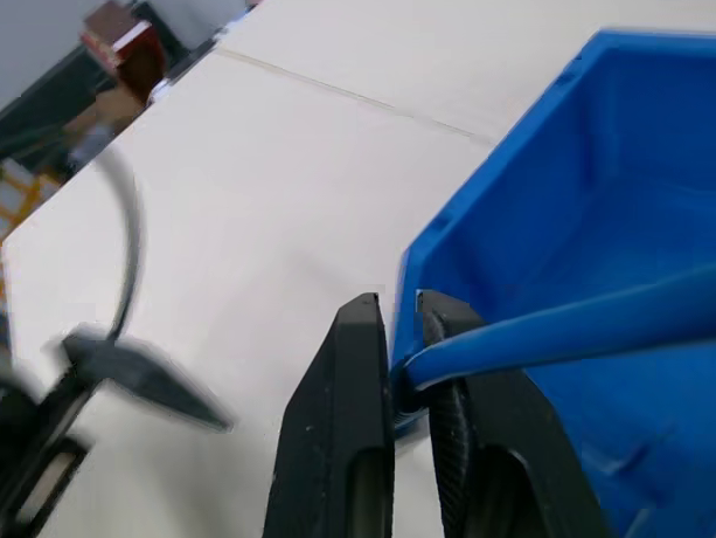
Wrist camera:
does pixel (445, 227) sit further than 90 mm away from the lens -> Yep.
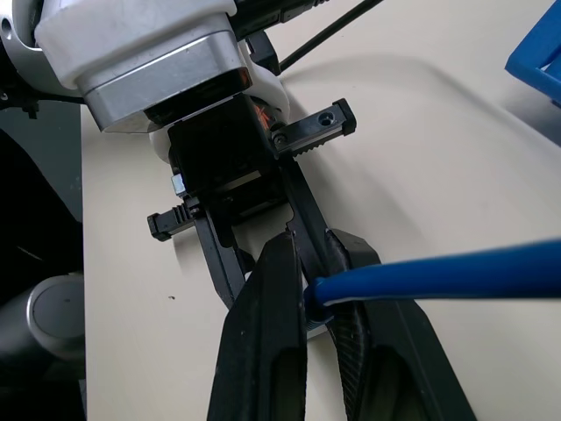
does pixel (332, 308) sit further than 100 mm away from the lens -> Nope.
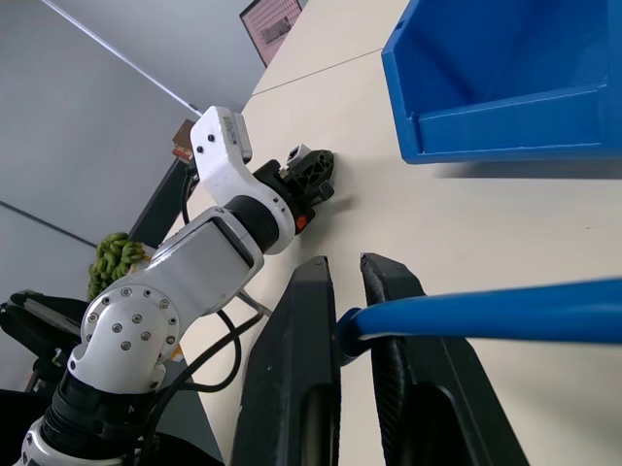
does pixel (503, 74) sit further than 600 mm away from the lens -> Nope.
